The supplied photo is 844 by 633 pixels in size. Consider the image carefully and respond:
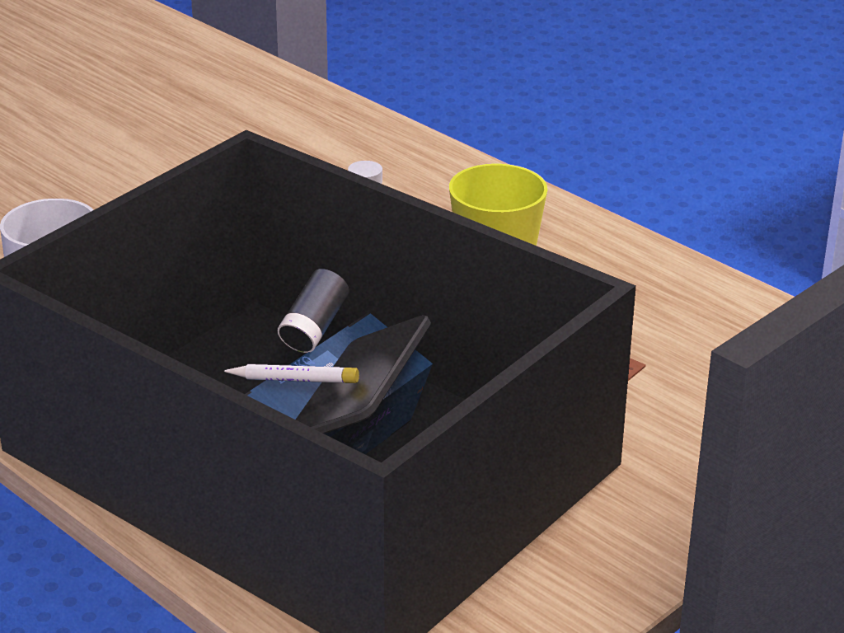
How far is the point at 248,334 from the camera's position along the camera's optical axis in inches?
64.53

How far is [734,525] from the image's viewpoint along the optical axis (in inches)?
35.50

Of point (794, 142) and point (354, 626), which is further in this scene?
point (794, 142)

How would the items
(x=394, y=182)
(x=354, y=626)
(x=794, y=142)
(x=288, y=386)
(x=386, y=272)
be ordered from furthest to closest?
(x=794, y=142) → (x=394, y=182) → (x=386, y=272) → (x=288, y=386) → (x=354, y=626)

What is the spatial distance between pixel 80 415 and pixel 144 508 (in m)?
0.085

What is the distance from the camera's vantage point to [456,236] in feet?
4.861

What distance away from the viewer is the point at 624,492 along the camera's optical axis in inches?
57.69

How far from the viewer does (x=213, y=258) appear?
1613 millimetres

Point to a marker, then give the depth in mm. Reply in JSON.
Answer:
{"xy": [297, 373], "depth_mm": 1376}

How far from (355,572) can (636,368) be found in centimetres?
43.1

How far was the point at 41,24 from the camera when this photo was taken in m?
2.195

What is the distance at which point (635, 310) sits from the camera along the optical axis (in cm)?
168.6

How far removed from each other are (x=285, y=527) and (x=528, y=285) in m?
0.294

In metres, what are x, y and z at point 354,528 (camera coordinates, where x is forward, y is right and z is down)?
(1.245, -0.045, 0.142)

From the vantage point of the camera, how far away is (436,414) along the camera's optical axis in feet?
5.057

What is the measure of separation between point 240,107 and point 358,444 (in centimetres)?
66.1

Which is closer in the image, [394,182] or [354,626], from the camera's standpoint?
[354,626]

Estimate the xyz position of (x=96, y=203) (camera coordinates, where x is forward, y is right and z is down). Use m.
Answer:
(1.840, -0.323, -0.112)

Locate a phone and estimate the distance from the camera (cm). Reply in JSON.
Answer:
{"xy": [374, 378], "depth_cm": 136.1}
